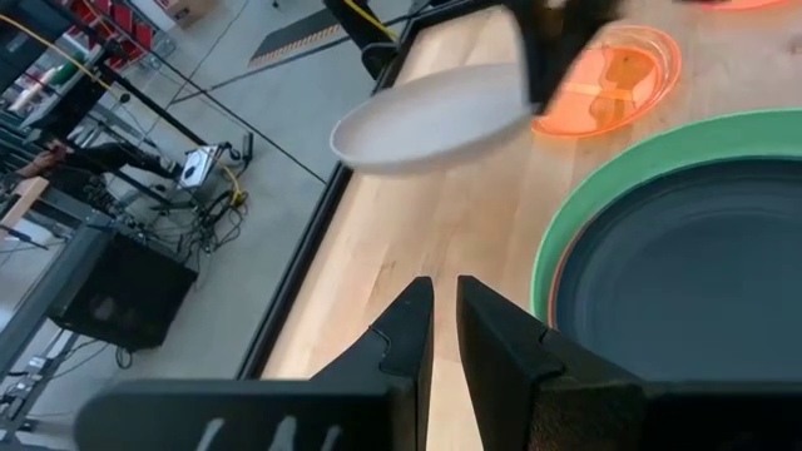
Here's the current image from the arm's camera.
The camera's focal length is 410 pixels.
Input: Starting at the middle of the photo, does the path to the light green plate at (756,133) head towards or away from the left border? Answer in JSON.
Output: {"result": "away from"}
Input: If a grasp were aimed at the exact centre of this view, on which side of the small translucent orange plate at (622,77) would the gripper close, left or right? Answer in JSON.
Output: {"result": "left"}
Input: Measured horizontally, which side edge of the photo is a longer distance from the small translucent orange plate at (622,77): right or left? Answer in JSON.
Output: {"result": "left"}
